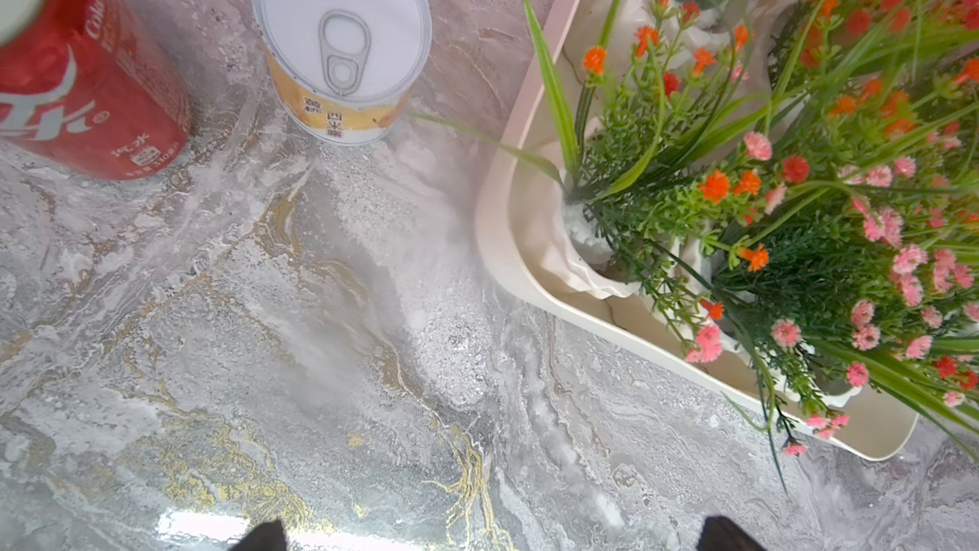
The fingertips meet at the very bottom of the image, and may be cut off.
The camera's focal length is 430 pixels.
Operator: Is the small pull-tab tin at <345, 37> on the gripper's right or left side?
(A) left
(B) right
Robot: (A)
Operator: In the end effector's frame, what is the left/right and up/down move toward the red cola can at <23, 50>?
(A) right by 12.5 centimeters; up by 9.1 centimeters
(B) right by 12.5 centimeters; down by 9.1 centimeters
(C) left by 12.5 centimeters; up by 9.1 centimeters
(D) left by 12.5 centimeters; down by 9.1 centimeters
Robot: (C)
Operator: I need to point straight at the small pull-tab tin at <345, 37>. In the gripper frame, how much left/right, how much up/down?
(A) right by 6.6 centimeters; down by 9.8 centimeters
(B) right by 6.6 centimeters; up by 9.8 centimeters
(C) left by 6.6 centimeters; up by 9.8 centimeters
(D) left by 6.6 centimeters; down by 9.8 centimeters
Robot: (C)
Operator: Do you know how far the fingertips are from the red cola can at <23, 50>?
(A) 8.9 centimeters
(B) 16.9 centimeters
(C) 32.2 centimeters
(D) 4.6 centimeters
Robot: (B)
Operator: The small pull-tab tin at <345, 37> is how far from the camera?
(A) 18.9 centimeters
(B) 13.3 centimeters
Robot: (A)
